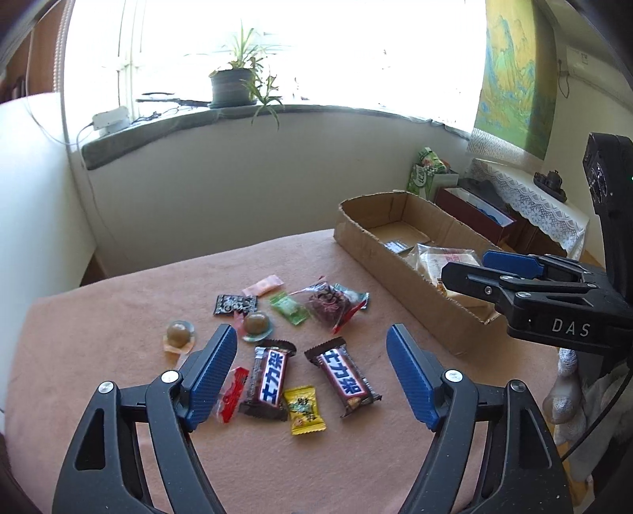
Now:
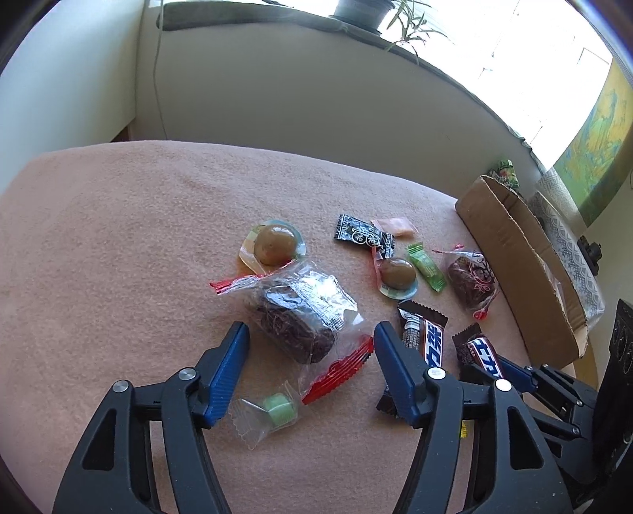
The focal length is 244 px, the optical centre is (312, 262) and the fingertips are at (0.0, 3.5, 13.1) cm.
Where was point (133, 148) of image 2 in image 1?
[96, 289]
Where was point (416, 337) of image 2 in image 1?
[258, 363]
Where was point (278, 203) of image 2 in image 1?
[179, 302]
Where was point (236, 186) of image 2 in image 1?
[156, 299]
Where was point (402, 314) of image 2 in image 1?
[254, 351]
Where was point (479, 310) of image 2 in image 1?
[334, 327]
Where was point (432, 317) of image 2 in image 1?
[282, 346]
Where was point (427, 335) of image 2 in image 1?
[269, 360]
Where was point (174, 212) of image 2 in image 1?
[126, 326]
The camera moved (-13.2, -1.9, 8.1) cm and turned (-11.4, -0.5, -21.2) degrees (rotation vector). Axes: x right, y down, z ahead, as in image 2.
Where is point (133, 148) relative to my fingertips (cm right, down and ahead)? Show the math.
Same point in image 1: (96, 289)
Lens distortion: too large to triangulate
Estimated depth ≈ 17.6 cm
Right of the camera ≈ -18.0 cm
Down from the camera ≈ -11.6 cm
From the fingertips = (right, down, depth) - fingertips = (-18.0, -11.6, 17.6) - (0.0, 3.5, 13.1) = (-18.0, -15.1, 4.5) cm
Between the fingers? no
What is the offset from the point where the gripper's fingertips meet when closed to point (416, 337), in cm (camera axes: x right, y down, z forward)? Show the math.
Same point in image 1: (258, 363)
Lens distortion: too large to triangulate
Estimated depth ≈ 13.4 cm
Right of the camera ≈ 6.3 cm
Down from the camera ≈ 4.5 cm
From the fingertips = (right, down, depth) - fingertips = (6.3, 4.5, 13.4) - (0.0, 3.5, 13.1) = (6.3, 1.0, 0.3) cm
Between the fingers? no
